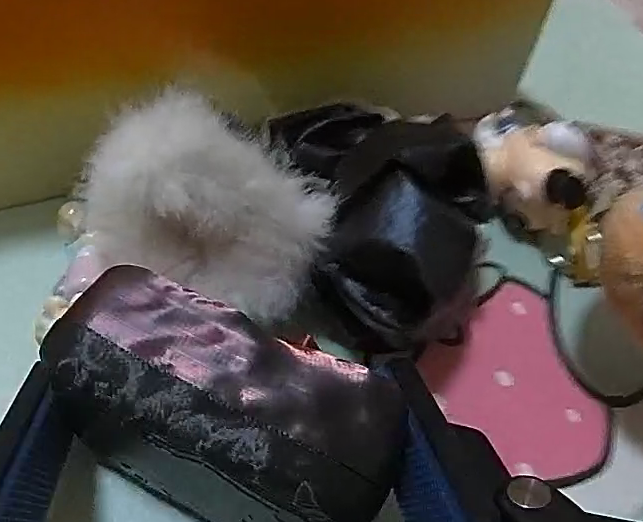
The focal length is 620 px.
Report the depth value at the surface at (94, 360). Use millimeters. 93mm
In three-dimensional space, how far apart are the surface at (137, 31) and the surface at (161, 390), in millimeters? 88mm
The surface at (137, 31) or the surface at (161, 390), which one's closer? the surface at (161, 390)
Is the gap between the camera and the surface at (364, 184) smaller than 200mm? yes
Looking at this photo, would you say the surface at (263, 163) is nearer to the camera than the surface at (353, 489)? no
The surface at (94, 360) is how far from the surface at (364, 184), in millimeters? 66mm
